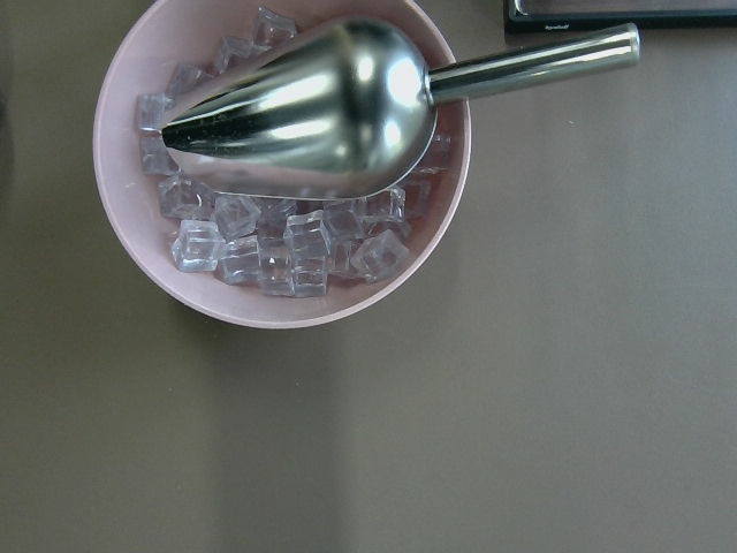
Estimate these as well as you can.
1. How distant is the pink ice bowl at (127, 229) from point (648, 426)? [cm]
34.9
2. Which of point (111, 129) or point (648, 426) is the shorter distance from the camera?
point (111, 129)
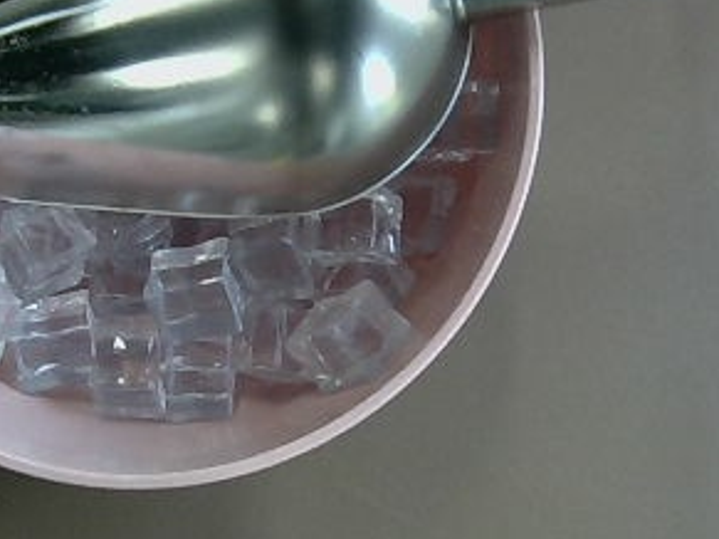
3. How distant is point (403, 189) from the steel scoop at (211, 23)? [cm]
8.0
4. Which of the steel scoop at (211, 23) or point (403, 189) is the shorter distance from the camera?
steel scoop at (211, 23)
